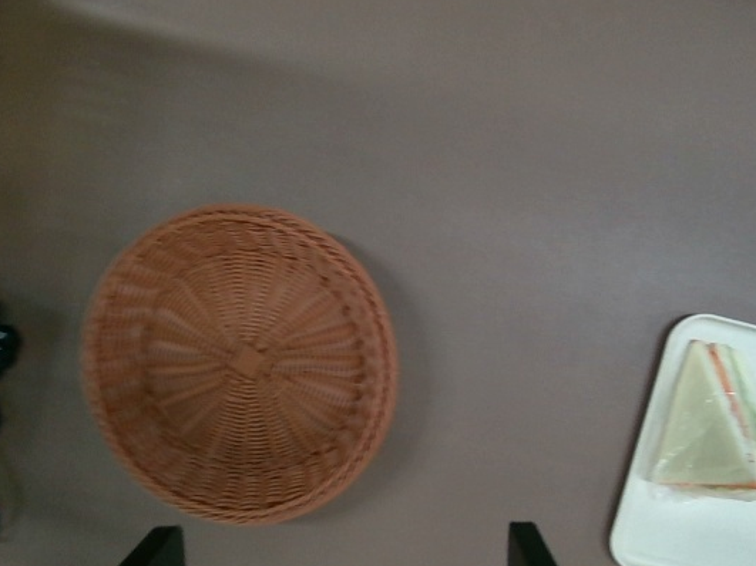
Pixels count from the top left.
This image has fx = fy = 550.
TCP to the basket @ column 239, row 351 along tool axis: 0.38 metres.
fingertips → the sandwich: 0.41 metres.
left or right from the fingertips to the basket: Left.
